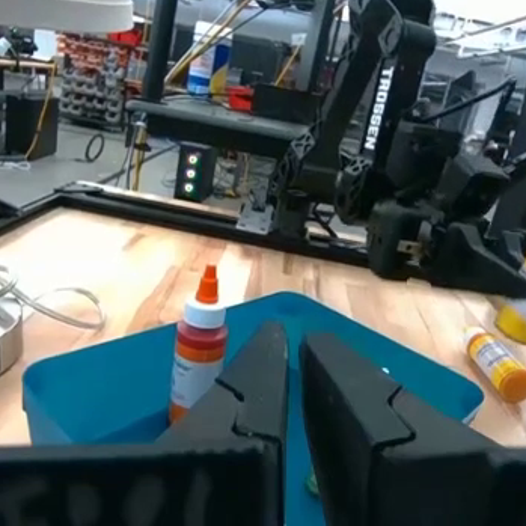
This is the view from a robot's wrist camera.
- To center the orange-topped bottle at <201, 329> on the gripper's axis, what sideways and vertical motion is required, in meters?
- 0.044 meters to the left, then 0.090 meters down.
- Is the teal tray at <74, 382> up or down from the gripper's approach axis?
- Down.
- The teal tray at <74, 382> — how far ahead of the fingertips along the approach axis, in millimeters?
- 171 millimeters.
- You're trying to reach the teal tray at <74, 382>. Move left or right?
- Left.
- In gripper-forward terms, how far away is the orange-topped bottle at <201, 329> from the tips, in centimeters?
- 17.7 centimeters.
